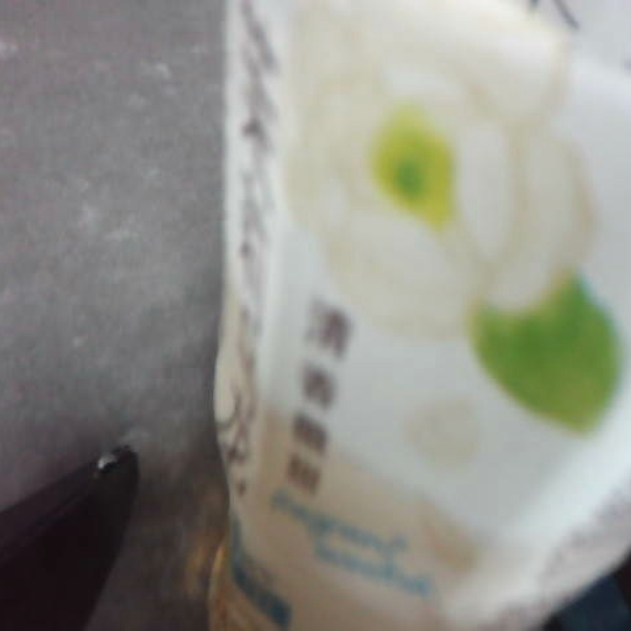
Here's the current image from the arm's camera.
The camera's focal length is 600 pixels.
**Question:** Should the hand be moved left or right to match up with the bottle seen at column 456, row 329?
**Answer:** Right

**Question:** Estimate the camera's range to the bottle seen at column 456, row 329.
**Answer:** 4 inches

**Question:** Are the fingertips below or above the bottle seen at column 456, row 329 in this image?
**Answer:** Below

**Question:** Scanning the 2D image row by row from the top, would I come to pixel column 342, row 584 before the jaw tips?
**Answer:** No

